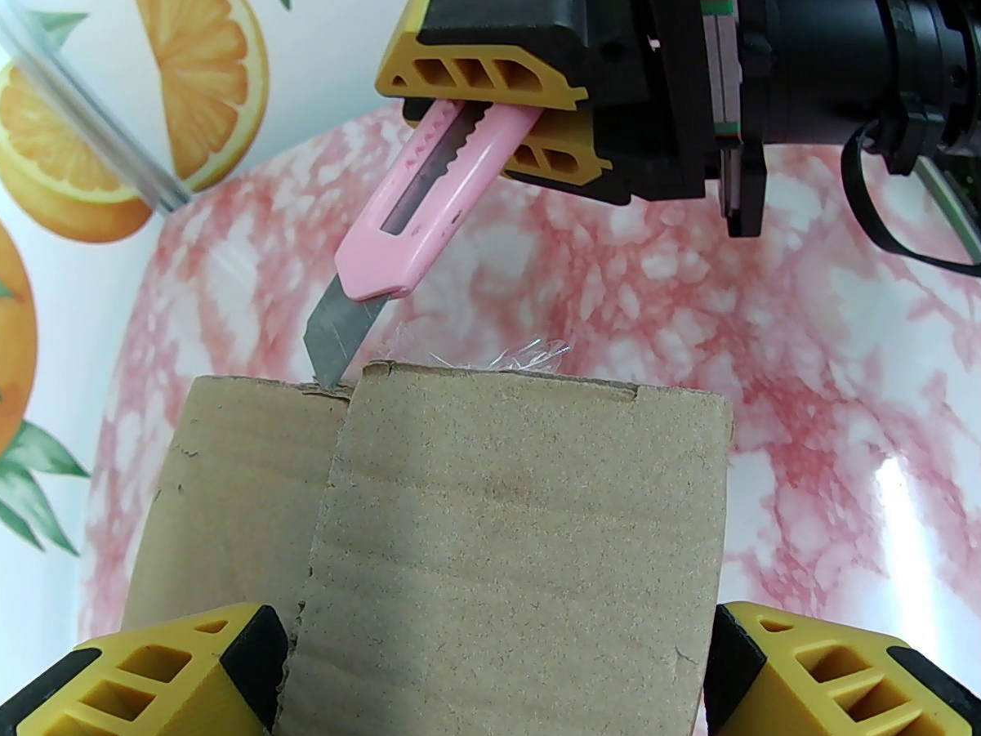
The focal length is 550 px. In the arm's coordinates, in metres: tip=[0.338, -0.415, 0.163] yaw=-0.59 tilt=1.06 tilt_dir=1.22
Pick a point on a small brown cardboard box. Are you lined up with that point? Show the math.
Small brown cardboard box: pixel (488, 561)
Spot straight below the gripper: (461, 621)
Gap right in the picture: about 0.012 m
Gap up in the picture: about 0.008 m
Picture right, in the arm's axes = (cos(yaw), sin(yaw)) = (cos(-0.59), sin(-0.59)) = (0.831, -0.556)
Picture up, in the arm's axes = (-sin(yaw), cos(yaw)) = (0.556, 0.831)
Move = gap right * picture right + gap up * picture up = 0.012 * (0.831, -0.556) + 0.008 * (0.556, 0.831) = (0.014, 0.000) m
Target = tip + move = (0.338, -0.415) + (0.014, 0.000) = (0.352, -0.415) m
Distance to move = sqrt(0.014^2 + 0.000^2) = 0.014 m
Lined up (within 0.02 m)? 0.014 < 0.02, so yes
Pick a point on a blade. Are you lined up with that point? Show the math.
Blade: pixel (338, 323)
Spot straight below the gripper: (461, 621)
Gap right in the picture: about -0.028 m
Gap up in the picture: about 0.068 m
Picture right, in the arm's axes = (cos(yaw), sin(yaw)) = (cos(-0.59), sin(-0.59)) = (0.831, -0.556)
Picture up, in the arm's axes = (-sin(yaw), cos(yaw)) = (0.556, 0.831)
Move = gap right * picture right + gap up * picture up = -0.028 * (0.831, -0.556) + 0.068 * (0.556, 0.831) = (0.015, 0.072) m
Target = tip + move = (0.338, -0.415) + (0.015, 0.072) = (0.353, -0.343) m
Distance to move = sqrt(0.015^2 + 0.072^2) = 0.074 m
Lined up (within 0.02 m)? 0.074 >= 0.02, so no
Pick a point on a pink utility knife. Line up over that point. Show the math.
Pink utility knife: pixel (461, 145)
Spot straight below the gripper: (461, 621)
Gap right in the picture: about 0.008 m
Gap up in the picture: about 0.105 m
Picture right, in the arm's axes = (cos(yaw), sin(yaw)) = (cos(-0.59), sin(-0.59)) = (0.831, -0.556)
Picture up, in the arm's axes = (-sin(yaw), cos(yaw)) = (0.556, 0.831)
Move = gap right * picture right + gap up * picture up = 0.008 * (0.831, -0.556) + 0.105 * (0.556, 0.831) = (0.065, 0.083) m
Target = tip + move = (0.338, -0.415) + (0.065, 0.083) = (0.403, -0.332) m
Distance to move = sqrt(0.065^2 + 0.083^2) = 0.105 m
Lined up to begin with (within 0.02 m)? 0.105 >= 0.02, so no
